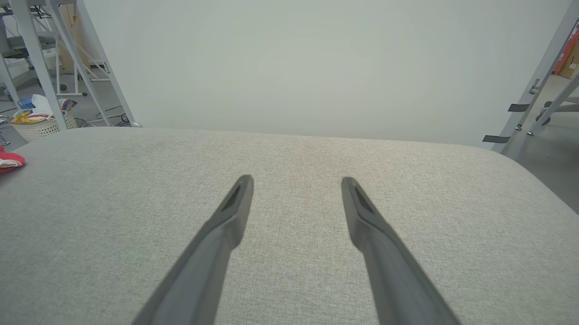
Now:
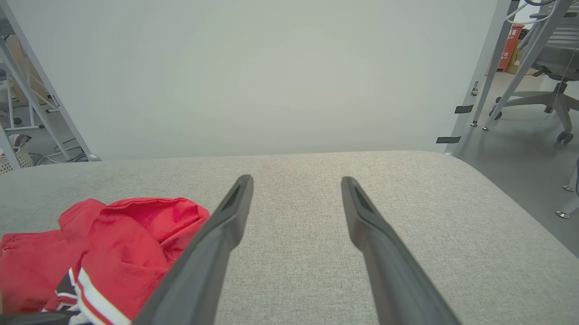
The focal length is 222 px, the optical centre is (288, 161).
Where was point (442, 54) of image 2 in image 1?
[504, 45]
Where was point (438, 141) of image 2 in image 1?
[485, 139]
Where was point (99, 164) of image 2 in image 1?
[147, 130]
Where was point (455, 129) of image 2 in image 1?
[505, 128]
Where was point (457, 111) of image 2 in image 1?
[510, 109]
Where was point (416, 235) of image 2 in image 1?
[469, 228]
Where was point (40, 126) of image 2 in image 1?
[84, 94]
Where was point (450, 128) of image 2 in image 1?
[500, 127]
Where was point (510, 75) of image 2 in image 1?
[563, 78]
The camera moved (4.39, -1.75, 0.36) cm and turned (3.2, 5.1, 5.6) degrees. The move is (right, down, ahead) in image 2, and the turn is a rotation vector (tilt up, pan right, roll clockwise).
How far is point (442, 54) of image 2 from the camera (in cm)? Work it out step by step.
Match in image 1: (504, 45)
Lens distortion: too large to triangulate
Depth ≈ 52.4 cm
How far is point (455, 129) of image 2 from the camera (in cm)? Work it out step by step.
Match in image 1: (505, 128)
Lens distortion: too large to triangulate
Depth ≈ 63.1 cm
